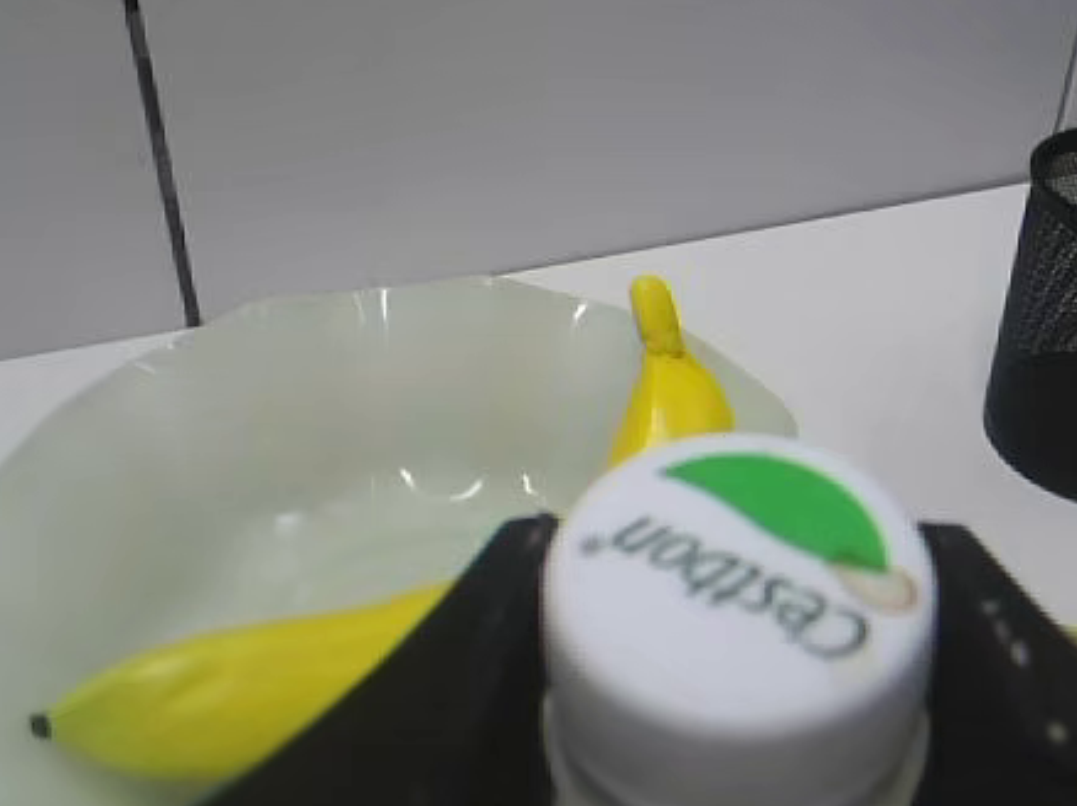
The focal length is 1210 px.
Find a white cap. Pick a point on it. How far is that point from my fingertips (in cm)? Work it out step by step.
Where the fingertips would meet: pixel (733, 642), depth ~ 12.0 cm
White cap: pixel (741, 588), depth ~ 9.3 cm
Forward = object depth - fingertip depth = 9.3 - 12.0 = -2.7 cm
Right of the fingertips ~ 0.0 cm
Down from the fingertips ~ -1.2 cm
Total distance = sqrt(forward**2 + right**2 + down**2) = sqrt((-2.7)**2 + 0.0**2 + (-1.2)**2) = 3.0 cm
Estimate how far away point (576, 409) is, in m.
0.377
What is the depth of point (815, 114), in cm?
52.3
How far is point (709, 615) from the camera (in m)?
0.091
